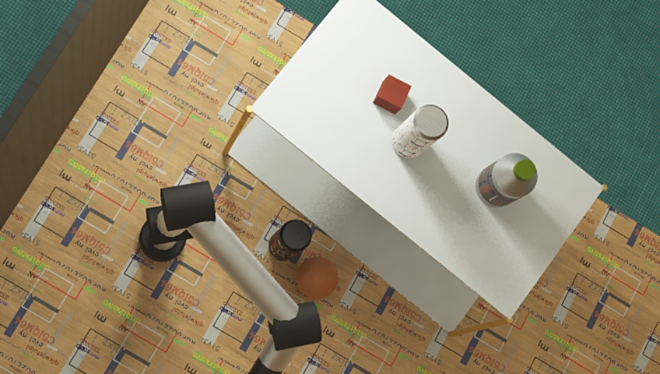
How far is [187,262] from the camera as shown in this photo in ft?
7.100

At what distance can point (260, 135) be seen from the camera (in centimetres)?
222.5

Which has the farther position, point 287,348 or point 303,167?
point 303,167

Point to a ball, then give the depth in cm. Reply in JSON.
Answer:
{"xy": [317, 277], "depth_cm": 213.1}

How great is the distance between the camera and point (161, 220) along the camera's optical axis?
1882mm

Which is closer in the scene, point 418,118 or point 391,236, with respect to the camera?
point 418,118

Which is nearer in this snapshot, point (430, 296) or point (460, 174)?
point (460, 174)

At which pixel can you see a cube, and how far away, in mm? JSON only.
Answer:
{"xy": [391, 94], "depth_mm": 1917}

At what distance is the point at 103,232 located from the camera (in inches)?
84.48

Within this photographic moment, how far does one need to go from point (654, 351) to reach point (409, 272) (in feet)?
1.566

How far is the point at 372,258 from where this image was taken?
2224 millimetres

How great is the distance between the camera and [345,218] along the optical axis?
222.8cm

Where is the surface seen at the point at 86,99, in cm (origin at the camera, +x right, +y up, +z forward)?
(-41.7, 15.0, 218.2)

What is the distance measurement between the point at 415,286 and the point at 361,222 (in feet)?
0.480

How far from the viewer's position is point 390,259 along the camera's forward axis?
223.0 cm

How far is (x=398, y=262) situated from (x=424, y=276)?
53 millimetres

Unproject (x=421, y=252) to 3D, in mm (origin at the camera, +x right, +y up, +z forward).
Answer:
(161, -115, 2244)

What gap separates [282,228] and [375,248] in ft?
0.737

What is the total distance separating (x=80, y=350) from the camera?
2.103 metres
